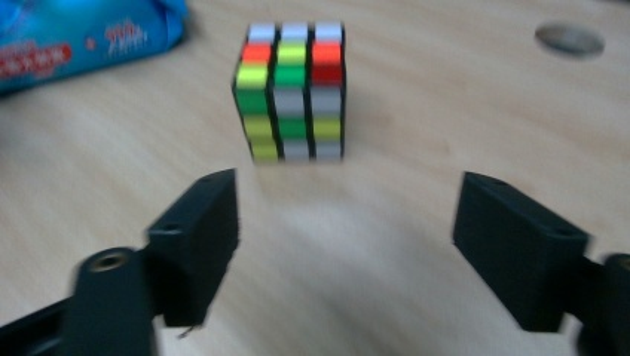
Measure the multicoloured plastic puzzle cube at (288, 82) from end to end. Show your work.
True size ≈ 7.7 cm
Opposite edges: (288, 22), (288, 160)
Size in the image = 160 - 22 = 138 px
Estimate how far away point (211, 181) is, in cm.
8.9
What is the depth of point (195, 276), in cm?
6.8
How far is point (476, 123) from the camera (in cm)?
20.6
